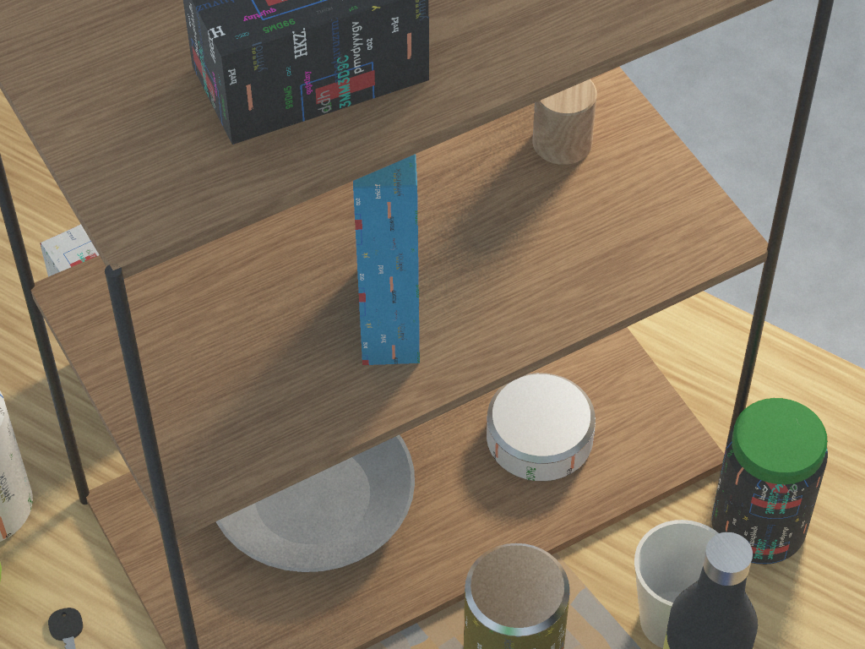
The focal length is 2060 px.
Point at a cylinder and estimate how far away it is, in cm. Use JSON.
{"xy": [565, 124], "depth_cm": 142.0}
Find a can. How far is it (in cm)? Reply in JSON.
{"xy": [541, 427], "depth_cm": 160.5}
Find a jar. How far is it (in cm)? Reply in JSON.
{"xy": [771, 477], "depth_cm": 148.4}
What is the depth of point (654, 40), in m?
1.158
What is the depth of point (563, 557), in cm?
158.8
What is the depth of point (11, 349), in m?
1.705
